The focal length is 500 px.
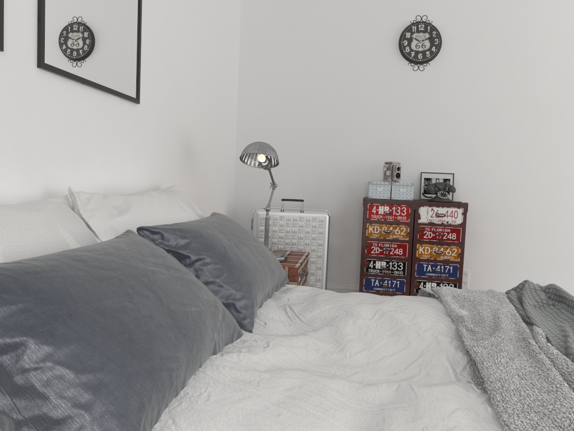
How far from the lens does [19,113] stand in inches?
59.0

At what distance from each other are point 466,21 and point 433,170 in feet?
3.81

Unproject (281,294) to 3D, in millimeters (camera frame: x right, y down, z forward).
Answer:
(-23, 334, 2111)

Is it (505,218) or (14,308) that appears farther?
(505,218)

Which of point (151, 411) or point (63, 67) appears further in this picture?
point (63, 67)

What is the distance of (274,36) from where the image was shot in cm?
404

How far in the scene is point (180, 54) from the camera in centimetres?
279

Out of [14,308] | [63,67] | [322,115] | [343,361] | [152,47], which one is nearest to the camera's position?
[14,308]

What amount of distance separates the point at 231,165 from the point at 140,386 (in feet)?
10.7

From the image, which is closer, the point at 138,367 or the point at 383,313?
the point at 138,367

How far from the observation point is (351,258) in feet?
13.3

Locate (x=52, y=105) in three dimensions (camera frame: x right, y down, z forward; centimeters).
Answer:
(-78, -37, 166)

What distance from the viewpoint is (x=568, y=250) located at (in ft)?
12.5

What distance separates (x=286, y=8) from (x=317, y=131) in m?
1.01

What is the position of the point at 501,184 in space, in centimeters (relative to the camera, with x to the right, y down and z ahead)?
(167, -24, 386)

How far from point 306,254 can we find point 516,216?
175cm

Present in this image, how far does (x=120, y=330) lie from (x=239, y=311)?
0.73 metres

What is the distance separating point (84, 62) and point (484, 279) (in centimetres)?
329

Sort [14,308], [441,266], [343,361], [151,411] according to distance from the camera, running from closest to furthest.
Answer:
[14,308]
[151,411]
[343,361]
[441,266]

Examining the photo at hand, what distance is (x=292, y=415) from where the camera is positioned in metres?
1.00

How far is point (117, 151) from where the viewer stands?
6.96 feet

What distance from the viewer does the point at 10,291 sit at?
0.81m

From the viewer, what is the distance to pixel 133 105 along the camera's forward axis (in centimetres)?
224
